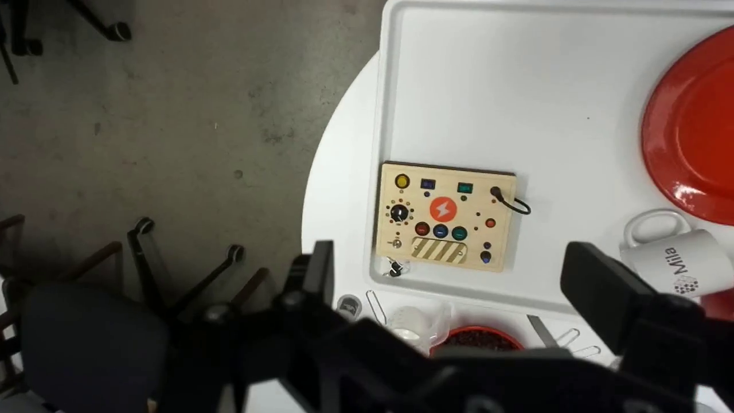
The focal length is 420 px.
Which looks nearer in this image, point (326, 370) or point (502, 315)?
point (326, 370)

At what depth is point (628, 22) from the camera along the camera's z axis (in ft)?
1.768

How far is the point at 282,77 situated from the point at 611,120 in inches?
46.89

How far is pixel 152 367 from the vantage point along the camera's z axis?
4.407ft

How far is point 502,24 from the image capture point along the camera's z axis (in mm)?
578

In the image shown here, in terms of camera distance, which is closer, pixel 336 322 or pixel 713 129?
pixel 336 322

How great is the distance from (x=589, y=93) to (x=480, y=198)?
20.1cm

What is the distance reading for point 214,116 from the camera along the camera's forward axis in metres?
1.624

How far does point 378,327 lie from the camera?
9.6 cm

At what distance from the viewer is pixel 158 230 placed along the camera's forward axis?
6.005ft

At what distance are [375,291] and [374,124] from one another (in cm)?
28.9

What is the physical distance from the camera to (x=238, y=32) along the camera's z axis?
4.957 ft

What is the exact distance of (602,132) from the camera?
576 millimetres

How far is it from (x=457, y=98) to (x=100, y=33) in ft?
5.421

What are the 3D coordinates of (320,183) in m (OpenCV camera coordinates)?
(-0.079, -0.040, 0.715)

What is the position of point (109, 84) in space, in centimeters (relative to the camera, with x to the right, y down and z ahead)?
(-103.8, -49.6, 170.1)

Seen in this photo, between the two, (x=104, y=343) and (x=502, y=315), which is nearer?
(x=502, y=315)

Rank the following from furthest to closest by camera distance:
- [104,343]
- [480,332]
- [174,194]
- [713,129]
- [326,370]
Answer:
[174,194] → [104,343] → [480,332] → [713,129] → [326,370]

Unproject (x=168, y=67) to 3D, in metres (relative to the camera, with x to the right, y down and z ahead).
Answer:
(-0.762, -0.537, 1.614)

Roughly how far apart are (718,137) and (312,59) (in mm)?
1212

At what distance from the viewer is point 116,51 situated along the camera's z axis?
1.654m

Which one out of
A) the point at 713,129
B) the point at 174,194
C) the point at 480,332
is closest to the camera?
the point at 713,129

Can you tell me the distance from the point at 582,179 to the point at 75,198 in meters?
2.079
